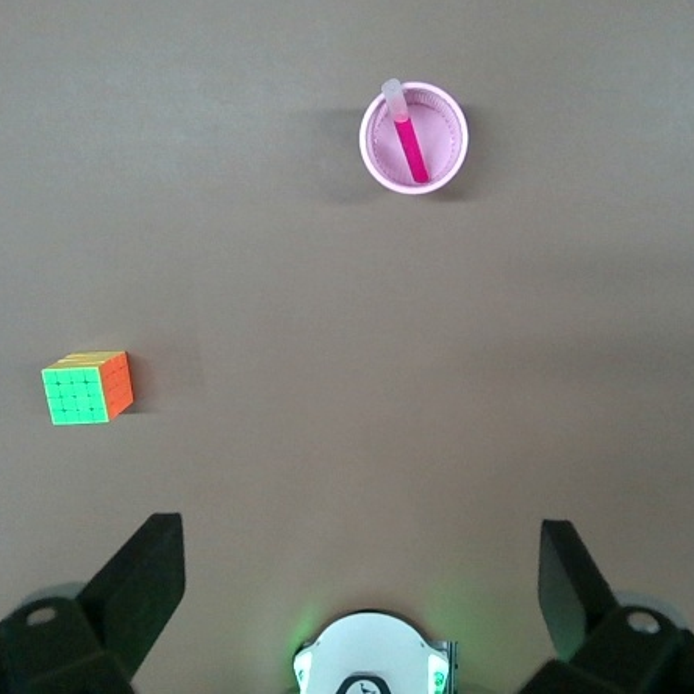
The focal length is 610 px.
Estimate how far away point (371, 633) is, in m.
0.715
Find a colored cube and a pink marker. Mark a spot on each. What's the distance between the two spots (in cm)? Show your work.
Colored cube: at (88, 388), depth ~ 60.1 cm
Pink marker: at (393, 88), depth ~ 48.3 cm
Gap in the image plane ~ 39.6 cm
Depth gap = 60.1 - 48.3 = 11.8 cm
Total distance = sqrt(gap in the image plane**2 + depth gap**2) = sqrt(39.6**2 + 11.8**2) = 41.3 cm
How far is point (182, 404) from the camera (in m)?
0.666
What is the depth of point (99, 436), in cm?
67.8
